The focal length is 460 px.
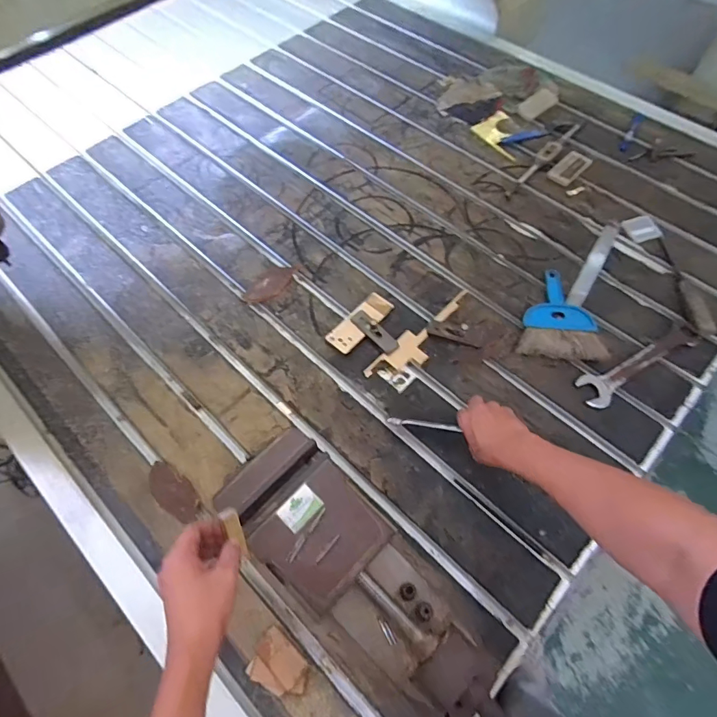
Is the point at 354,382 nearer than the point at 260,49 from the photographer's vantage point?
Yes

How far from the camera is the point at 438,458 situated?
716 millimetres

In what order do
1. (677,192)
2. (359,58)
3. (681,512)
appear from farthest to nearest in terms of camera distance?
(359,58), (677,192), (681,512)

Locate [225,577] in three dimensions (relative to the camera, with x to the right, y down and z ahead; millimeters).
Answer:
(-123, 203, 427)

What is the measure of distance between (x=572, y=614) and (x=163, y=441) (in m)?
1.192

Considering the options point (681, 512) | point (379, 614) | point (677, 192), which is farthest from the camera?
point (677, 192)

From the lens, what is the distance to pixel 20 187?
3.344 ft

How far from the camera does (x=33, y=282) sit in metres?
0.888

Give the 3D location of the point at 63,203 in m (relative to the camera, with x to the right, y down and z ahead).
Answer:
(-0.634, -0.333, 0.990)

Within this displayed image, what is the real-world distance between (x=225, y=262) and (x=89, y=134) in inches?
22.45

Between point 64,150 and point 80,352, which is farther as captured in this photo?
point 64,150

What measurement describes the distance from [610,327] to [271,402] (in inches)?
23.69

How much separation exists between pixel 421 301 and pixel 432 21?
100.7cm

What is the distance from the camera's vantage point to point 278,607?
24.32 inches

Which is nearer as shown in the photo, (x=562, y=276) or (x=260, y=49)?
(x=562, y=276)

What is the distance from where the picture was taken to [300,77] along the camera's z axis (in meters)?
1.181

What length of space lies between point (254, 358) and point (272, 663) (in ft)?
1.475

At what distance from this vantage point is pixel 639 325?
0.807m

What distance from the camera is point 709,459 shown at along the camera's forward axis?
1468 mm

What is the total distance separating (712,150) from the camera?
103.8 centimetres

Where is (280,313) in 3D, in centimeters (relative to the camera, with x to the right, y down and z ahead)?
(-14.3, -8.3, 84.7)

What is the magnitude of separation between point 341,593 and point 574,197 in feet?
2.899

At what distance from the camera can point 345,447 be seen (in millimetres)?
720
